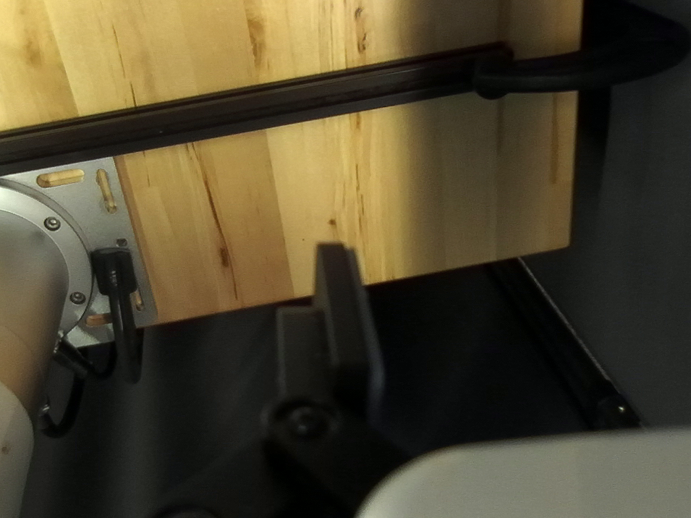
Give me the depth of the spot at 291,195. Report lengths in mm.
482 millimetres
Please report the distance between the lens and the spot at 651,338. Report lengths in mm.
614 millimetres
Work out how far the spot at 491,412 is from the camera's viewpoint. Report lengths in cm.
71.4 centimetres
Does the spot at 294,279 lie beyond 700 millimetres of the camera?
No
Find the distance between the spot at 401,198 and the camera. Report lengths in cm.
49.9 centimetres
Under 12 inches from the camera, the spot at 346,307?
Yes
